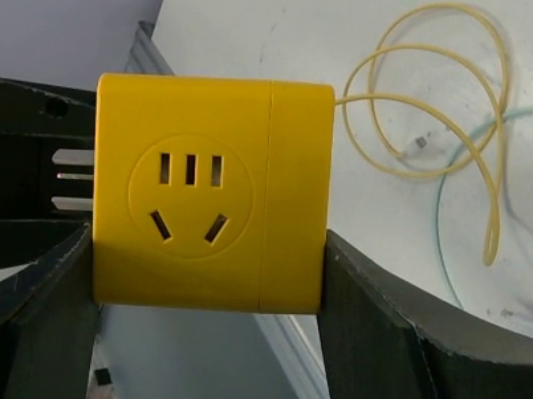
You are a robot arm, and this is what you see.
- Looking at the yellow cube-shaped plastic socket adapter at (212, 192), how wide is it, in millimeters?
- Approx. 55 mm
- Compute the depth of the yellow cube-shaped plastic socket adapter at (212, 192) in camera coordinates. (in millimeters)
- Approx. 122 mm
